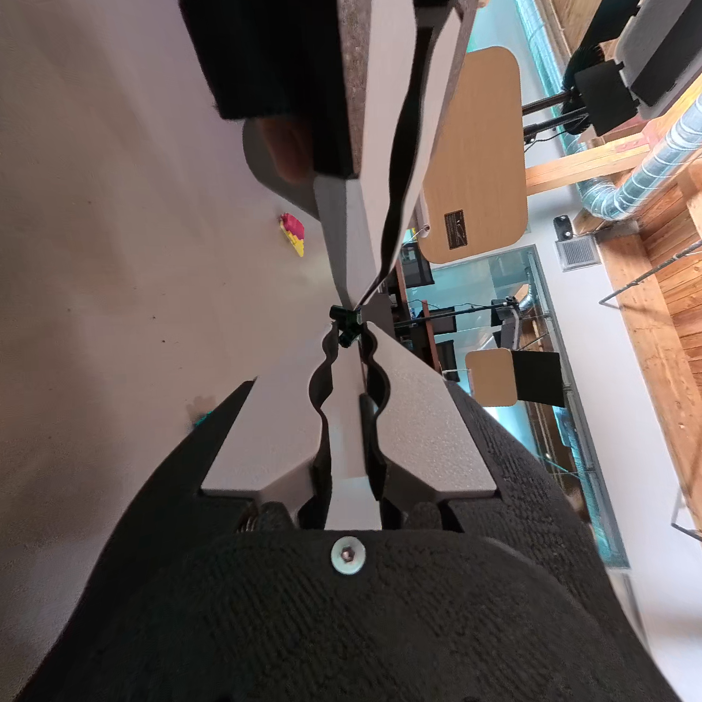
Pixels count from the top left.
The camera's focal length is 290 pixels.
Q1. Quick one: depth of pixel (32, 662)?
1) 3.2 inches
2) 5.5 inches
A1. 1

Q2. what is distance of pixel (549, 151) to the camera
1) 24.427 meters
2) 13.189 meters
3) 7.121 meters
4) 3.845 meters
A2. 4

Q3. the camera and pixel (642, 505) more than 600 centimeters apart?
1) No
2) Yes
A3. 1

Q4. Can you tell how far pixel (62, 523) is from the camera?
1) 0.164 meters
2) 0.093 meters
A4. 2

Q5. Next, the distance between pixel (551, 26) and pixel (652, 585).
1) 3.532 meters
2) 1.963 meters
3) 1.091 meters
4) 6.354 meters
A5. 4

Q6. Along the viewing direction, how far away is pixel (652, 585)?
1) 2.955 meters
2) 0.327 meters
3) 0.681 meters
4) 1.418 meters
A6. 1

